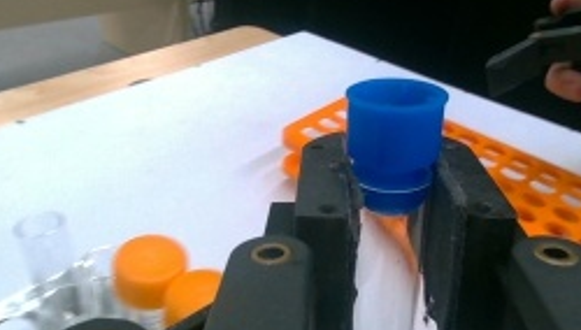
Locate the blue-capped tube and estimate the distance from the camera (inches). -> (396, 154), 3.5 inches
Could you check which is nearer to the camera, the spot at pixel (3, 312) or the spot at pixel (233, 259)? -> spot at pixel (233, 259)
